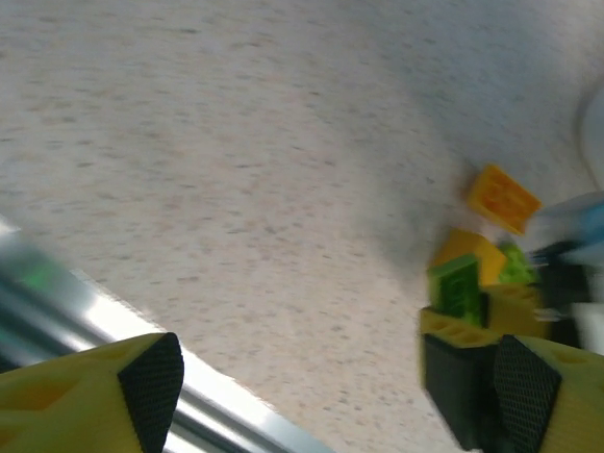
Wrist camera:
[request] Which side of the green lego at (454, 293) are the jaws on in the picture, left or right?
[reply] left
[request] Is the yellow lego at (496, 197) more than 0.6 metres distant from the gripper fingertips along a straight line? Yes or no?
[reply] No.
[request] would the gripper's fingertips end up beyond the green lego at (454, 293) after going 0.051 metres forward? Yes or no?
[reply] No.
